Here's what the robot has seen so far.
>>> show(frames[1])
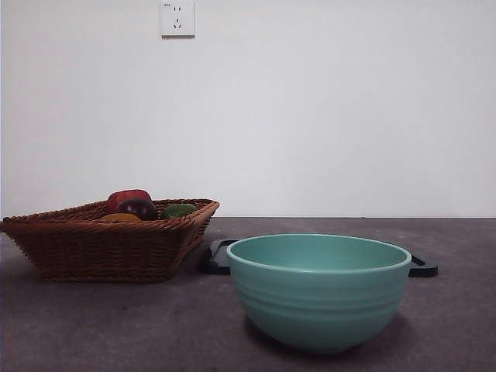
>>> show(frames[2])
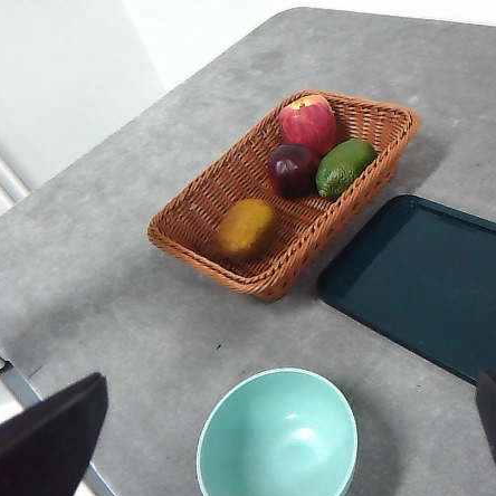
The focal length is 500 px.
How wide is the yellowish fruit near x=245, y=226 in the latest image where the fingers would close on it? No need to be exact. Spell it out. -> Six centimetres.
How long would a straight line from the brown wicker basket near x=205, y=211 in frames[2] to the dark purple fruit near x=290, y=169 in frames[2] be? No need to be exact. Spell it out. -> Twelve centimetres.
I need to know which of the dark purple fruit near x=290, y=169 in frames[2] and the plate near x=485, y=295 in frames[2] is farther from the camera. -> The dark purple fruit.
